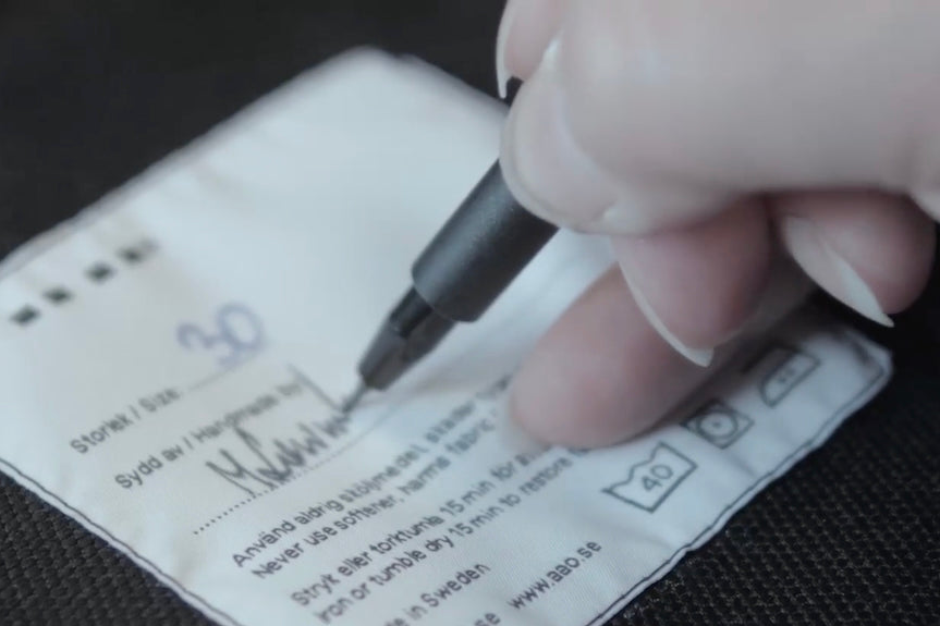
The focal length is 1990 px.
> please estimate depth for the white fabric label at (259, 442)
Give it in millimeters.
Roughly 232 mm
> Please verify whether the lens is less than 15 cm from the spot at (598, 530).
No
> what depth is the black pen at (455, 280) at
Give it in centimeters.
Roughly 23.4 cm
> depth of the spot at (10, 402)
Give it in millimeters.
Roughly 230 mm
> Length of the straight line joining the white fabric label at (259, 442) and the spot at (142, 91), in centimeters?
Roughly 7.3 cm
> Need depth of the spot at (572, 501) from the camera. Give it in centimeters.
Roughly 22.7 cm
